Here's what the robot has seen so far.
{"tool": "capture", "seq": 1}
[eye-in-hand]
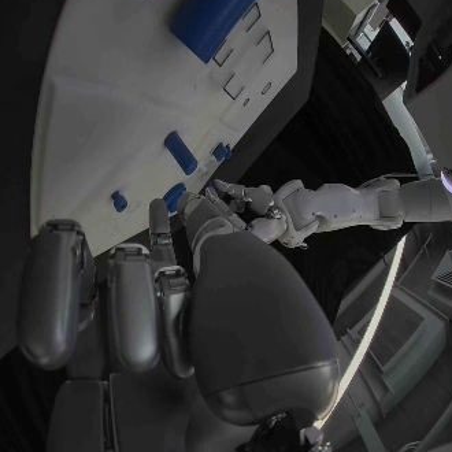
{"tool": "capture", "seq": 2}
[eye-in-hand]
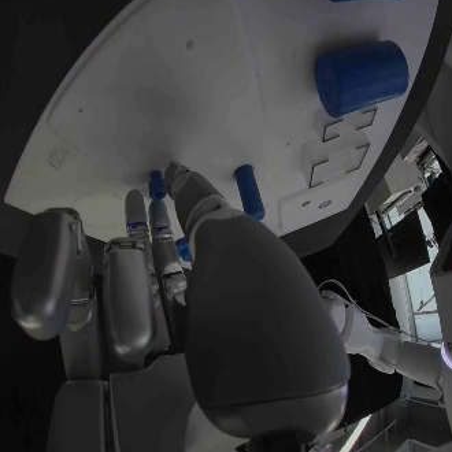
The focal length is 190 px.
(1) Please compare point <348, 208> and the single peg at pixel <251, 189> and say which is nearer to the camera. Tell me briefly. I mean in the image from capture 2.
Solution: The single peg at pixel <251, 189> is in front.
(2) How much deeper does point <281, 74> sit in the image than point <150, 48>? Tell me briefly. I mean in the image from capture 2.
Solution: About 4 centimetres further away.
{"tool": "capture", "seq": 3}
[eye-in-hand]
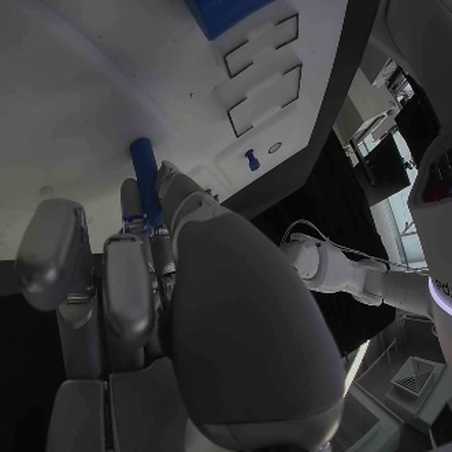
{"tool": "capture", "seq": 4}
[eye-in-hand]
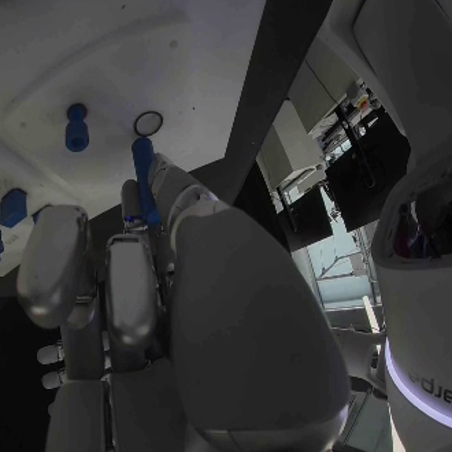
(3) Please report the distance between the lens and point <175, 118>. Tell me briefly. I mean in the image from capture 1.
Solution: Roughly 16 centimetres from the viewpoint.
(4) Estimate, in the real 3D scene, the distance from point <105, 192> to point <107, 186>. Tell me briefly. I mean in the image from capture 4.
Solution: Roughly 1 centimetre.
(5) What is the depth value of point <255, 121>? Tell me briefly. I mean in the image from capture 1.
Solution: Point <255, 121> sits about 38 centimetres away.
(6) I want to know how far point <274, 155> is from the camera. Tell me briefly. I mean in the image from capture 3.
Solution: 29 centimetres from the camera.
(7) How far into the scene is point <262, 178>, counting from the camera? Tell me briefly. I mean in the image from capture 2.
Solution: Looks like 17 centimetres.
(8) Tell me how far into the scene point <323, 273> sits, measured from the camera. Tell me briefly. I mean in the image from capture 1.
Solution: Depth: 137 centimetres.
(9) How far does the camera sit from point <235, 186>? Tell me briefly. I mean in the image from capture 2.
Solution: 17 centimetres.
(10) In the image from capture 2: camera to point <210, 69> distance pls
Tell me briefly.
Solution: 8 centimetres from the camera.
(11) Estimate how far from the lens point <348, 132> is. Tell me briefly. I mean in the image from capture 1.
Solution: About 123 centimetres from the camera.
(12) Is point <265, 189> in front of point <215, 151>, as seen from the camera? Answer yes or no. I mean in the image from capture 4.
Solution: no
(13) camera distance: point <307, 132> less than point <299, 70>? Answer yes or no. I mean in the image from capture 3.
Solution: no
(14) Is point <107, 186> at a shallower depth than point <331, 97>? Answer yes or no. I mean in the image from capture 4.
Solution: yes
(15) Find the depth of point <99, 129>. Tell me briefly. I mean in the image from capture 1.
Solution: About 10 centimetres from the camera.
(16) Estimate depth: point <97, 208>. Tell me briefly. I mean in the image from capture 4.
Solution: That's 18 centimetres.
